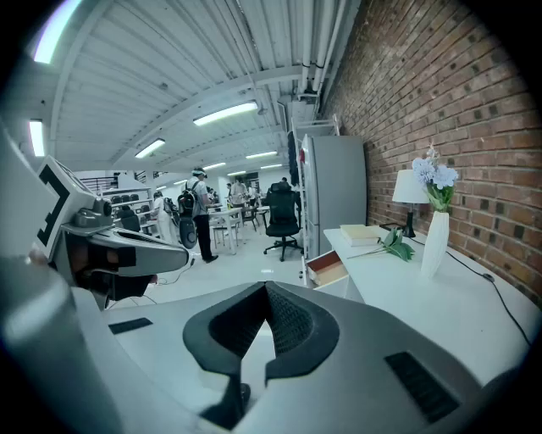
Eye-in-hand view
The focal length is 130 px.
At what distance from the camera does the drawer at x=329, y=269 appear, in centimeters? 81.3 cm or so.
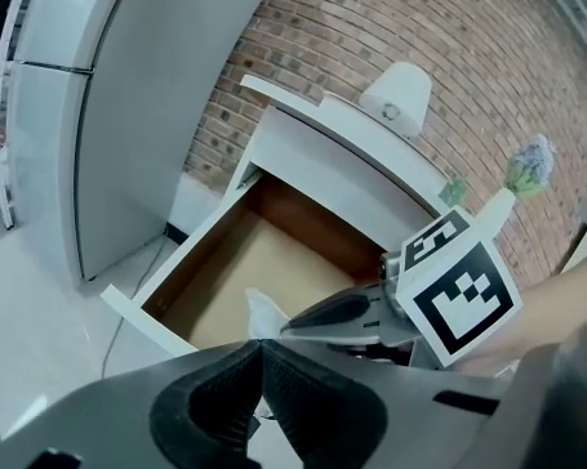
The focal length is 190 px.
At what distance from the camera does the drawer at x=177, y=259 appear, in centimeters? 18.2 cm or so.
